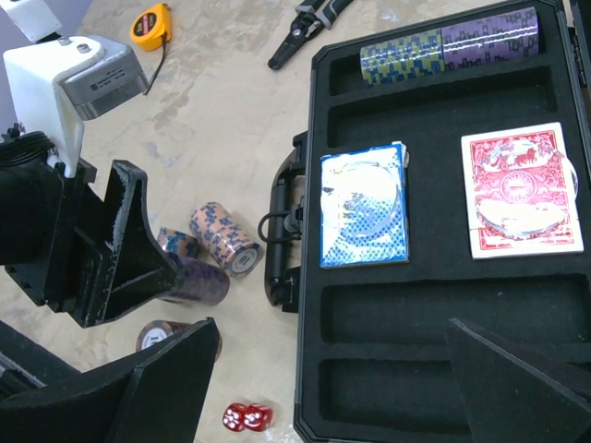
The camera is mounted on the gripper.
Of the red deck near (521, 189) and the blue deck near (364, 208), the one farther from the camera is the blue deck.
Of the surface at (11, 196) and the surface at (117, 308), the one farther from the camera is the surface at (117, 308).
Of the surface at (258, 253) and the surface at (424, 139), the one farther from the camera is the surface at (258, 253).
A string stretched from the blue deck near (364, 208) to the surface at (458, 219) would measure 6.6 cm.
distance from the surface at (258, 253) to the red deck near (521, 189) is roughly 23.2 cm
